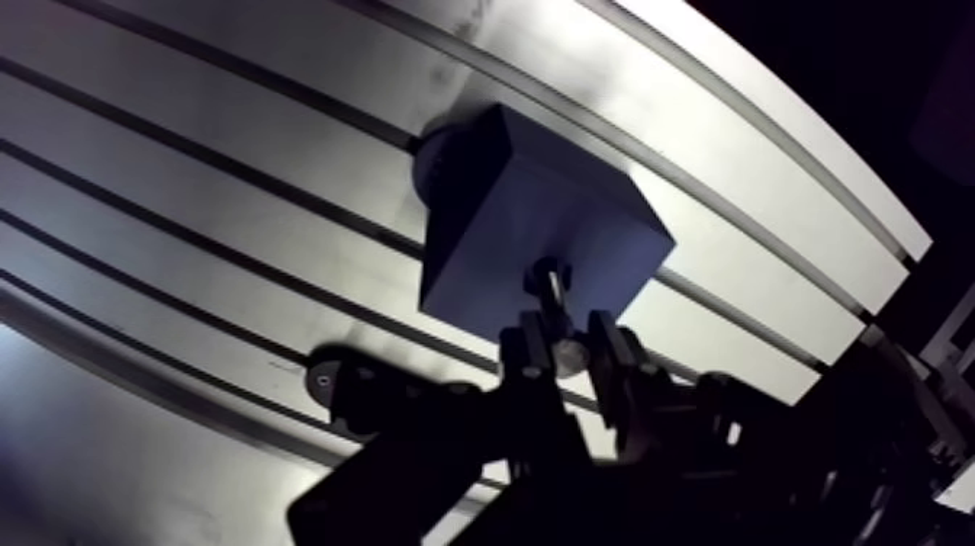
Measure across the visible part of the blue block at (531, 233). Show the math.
Real size ≈ 9.1 cm
Endpoints: (473, 333), (580, 149)
Size in the image = √((580 - 473)² + (333 - 149)²) = 213 px
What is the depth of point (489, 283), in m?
0.21
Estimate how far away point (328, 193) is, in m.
0.27
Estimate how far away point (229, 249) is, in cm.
28.9
